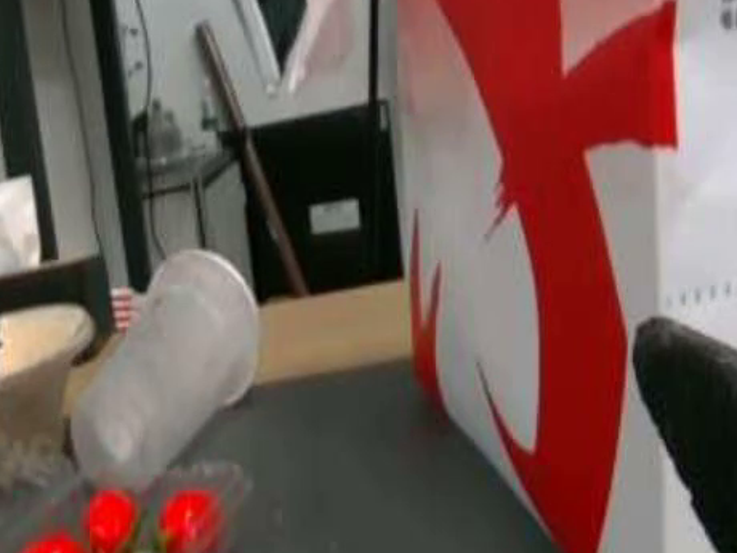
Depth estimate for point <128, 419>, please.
427 millimetres.
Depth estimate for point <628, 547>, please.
266 millimetres.
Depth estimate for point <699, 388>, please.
115 millimetres.
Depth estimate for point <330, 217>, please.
2826 millimetres.
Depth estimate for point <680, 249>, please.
238 millimetres.
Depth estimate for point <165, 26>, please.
2643 millimetres.
